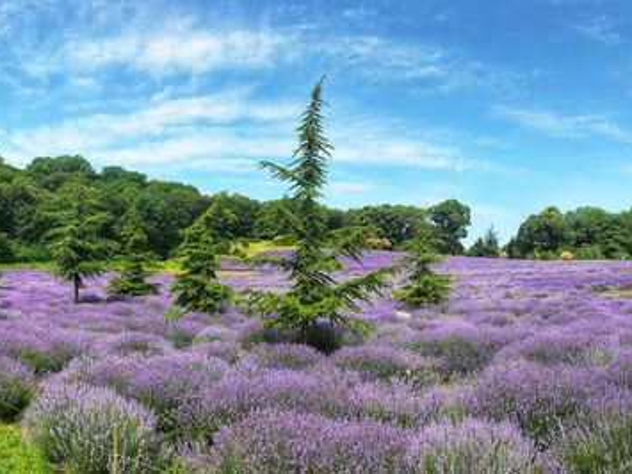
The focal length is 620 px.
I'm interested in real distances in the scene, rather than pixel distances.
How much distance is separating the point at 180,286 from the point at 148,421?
9.88 meters

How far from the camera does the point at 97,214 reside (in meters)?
19.0

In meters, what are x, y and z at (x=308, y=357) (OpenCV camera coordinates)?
(-0.12, 1.76, 9.05)

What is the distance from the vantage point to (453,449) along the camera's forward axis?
13.5ft

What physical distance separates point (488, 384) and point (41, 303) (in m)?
15.4

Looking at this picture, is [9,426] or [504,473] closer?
[504,473]

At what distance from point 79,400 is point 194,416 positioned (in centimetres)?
108

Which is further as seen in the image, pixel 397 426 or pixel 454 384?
pixel 454 384

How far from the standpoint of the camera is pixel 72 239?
1796cm

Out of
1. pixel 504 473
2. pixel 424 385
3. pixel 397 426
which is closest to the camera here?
pixel 504 473

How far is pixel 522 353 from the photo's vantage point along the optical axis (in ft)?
30.5

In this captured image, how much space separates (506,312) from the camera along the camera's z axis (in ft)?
52.1

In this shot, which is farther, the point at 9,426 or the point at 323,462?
the point at 9,426

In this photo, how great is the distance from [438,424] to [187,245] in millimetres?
11398

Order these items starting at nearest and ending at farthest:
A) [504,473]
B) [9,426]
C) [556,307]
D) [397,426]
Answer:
[504,473] < [397,426] < [9,426] < [556,307]

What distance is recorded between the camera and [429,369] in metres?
9.26

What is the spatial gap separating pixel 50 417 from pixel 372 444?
2938 millimetres

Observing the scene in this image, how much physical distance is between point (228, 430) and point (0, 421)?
151 inches

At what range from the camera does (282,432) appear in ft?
14.6

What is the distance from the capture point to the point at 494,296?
22520 mm

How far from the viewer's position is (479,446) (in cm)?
430

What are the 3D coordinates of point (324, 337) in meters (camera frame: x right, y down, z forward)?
(0.14, 1.76, 10.80)

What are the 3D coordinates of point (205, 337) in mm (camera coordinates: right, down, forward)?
(-2078, 1887, 11415)
